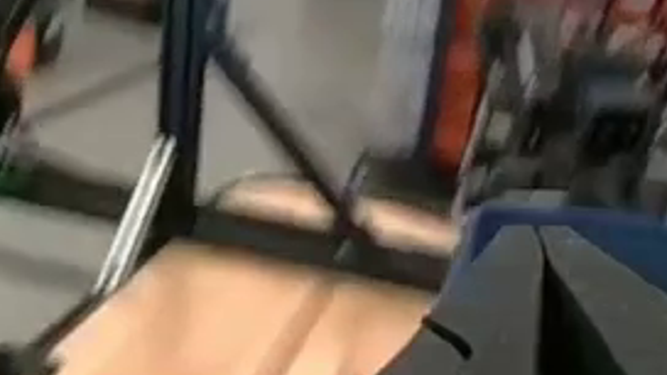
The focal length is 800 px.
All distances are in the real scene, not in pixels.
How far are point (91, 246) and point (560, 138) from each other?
0.51m

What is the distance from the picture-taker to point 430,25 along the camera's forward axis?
265.1 centimetres

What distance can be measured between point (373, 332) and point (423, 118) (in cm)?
205.3

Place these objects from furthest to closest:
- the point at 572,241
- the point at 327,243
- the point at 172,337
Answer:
the point at 327,243, the point at 172,337, the point at 572,241

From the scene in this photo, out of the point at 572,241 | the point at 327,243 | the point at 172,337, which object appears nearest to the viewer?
the point at 572,241

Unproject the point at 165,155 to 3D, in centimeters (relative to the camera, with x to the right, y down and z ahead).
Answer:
(-15.9, -3.3, 80.7)

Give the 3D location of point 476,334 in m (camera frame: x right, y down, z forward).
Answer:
(0.013, 0.013, 0.072)

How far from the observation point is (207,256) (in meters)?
0.83

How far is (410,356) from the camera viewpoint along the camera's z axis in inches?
2.71

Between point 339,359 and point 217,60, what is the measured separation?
302 mm

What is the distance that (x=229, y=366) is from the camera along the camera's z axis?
2.210ft

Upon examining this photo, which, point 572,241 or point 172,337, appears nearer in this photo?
point 572,241

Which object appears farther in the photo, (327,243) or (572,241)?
(327,243)

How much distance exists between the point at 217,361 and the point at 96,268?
0.20 m

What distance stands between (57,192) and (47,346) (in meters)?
0.26

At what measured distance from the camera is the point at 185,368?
2.191 feet

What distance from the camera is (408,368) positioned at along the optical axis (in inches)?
2.63

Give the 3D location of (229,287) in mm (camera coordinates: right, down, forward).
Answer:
(-93, 93, 778)

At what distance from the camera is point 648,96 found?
0.54m

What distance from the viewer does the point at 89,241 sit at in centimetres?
86.3

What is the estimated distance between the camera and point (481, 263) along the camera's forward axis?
0.298ft

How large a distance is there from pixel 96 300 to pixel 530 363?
0.72 meters
